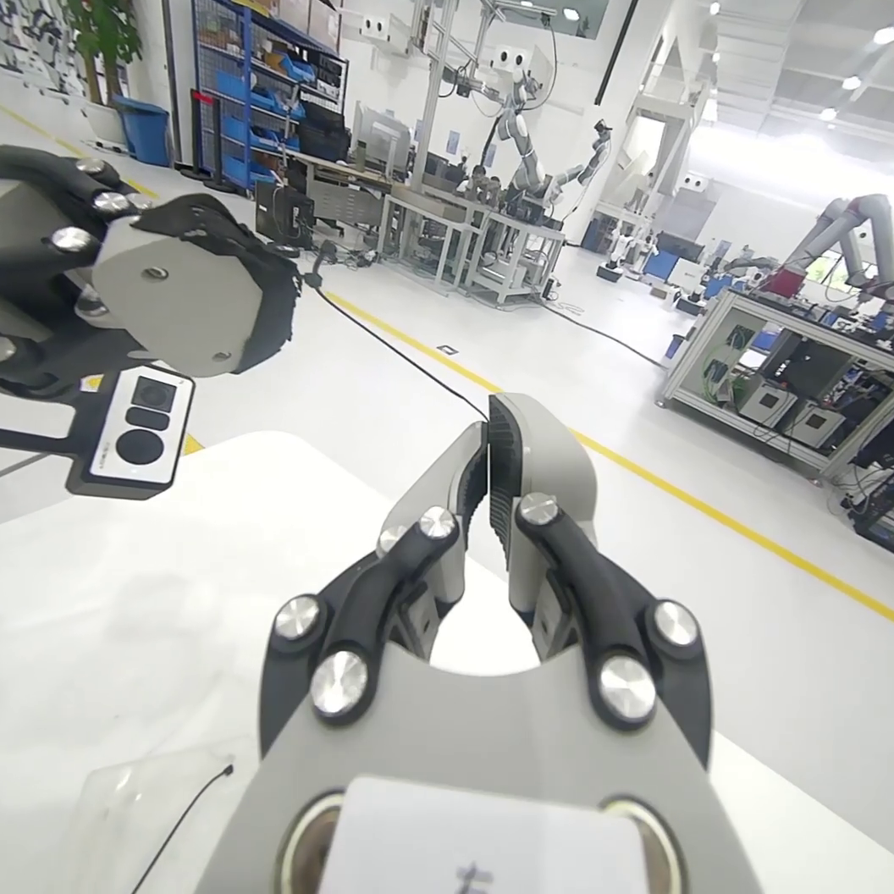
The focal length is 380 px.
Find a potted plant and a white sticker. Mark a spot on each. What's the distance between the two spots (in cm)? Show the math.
Potted plant: pixel (105, 26), depth ~ 341.3 cm
White sticker: pixel (403, 836), depth ~ 4.2 cm
Difference in the image plane ~ 505.3 cm
Depth difference = 341.3 - 4.2 = 337.1 cm
Total distance = sqrt(difference in the image plane**2 + depth difference**2) = sqrt(505.3**2 + 337.1**2) = 607.4 cm
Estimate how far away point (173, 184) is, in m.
3.64
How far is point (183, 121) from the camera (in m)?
3.87
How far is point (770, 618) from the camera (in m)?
1.44
